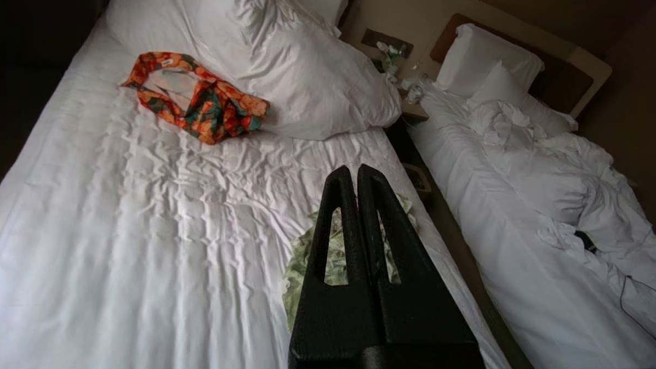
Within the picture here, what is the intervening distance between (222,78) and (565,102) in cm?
260.8

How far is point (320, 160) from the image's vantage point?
1.23 metres

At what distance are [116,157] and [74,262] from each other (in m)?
0.32

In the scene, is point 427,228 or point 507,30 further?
point 507,30

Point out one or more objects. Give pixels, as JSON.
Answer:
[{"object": "shirt", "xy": [301, 260]}]

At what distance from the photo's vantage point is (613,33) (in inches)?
105.94

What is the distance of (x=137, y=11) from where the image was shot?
1.19 m

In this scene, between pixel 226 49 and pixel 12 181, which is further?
pixel 226 49

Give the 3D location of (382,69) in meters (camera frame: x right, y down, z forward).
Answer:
(0.335, -0.719, 2.213)

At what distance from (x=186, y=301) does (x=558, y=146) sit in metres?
1.82

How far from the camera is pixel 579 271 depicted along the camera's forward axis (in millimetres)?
1339

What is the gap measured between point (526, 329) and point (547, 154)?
77.9 centimetres

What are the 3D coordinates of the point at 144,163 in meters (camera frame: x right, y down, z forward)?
(-0.479, -0.055, 0.907)

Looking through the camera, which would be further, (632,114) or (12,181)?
(632,114)

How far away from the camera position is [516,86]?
2310mm

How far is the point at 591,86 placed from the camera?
8.275ft

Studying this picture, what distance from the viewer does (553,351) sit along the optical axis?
1.26 m

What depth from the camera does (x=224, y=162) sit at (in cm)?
104.1
